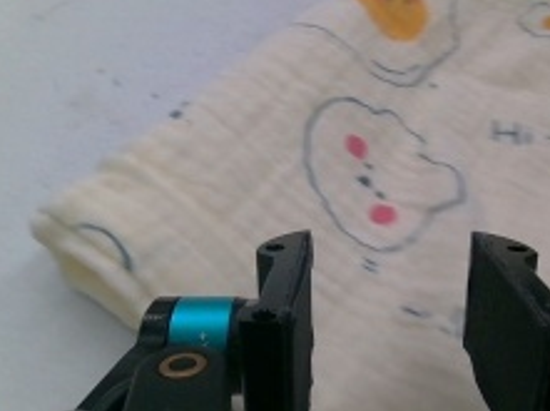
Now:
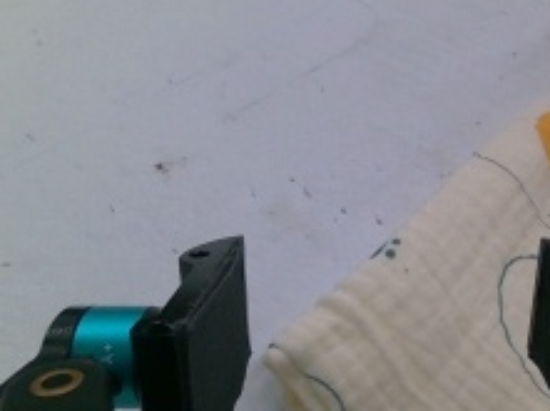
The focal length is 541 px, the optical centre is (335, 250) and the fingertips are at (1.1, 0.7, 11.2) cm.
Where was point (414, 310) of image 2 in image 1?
[199, 155]
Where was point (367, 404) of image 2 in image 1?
[149, 235]
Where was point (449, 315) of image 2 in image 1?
[243, 158]
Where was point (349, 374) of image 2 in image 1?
[123, 212]
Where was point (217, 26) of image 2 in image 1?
out of view
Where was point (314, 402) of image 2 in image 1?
[82, 246]
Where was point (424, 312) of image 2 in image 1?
[211, 156]
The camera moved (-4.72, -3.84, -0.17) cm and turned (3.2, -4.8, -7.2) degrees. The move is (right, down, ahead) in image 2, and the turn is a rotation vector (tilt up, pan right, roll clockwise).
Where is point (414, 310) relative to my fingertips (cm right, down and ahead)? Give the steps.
In image 1: (199, 155)
Lens distortion: small
With the camera's turn undone = (199, 155) rotated by (-3.2, 4.8, 7.2) degrees = (258, 174)
Parallax in x = 258 - 414 = -156 px
Pixels from centre = 258 - 335 = -77 px
Depth = (focal length * move right - pixels from centre * move ahead) / parallax = (541 * (-4.72) - (-77) * (-0.17)) / (-156) = (-2553.52 - 13.09) / (-156) = -2566.61 / (-156) = 16.5 cm
Right of the camera = (x - centre x) * depth / focal length = (414 - 335) * 16.5 / 541 = 2.4 cm
Down from the camera = (y - centre y) * depth / focal length = (310 - 250) * 16.5 / 541 = 1.8 cm
From the fingertips = (right, down, depth) - fingertips = (2.4, 1.8, 16.5) - (1.1, 0.7, 11.2) = (1.3, 1.1, 5.3) cm
Between the fingers? no
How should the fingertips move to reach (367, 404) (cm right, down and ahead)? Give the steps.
In image 1: (149, 235)
Lens distortion: small
With the camera's turn undone = (149, 235) rotated by (-3.2, 4.8, 7.2) degrees = (200, 245)
Parallax in x = 200 - 367 = -167 px
Pixels from centre = 200 - 335 = -135 px
Depth = (focal length * move right - pixels from centre * move ahead) / parallax = (541 * (-4.72) - (-135) * (-0.17)) / (-167) = (-2553.52 - 22.95) / (-167) = -2576.47 / (-167) = 15.4 cm
Right of the camera = (x - centre x) * depth / focal length = (367 - 335) * 15.4 / 541 = 0.9 cm
Down from the camera = (y - centre y) * depth / focal length = (404 - 250) * 15.4 / 541 = 4.4 cm
From the fingertips = (right, down, depth) - fingertips = (0.9, 4.4, 15.4) - (1.1, 0.7, 11.2) = (-0.2, 3.7, 4.2) cm
Between the fingers? no
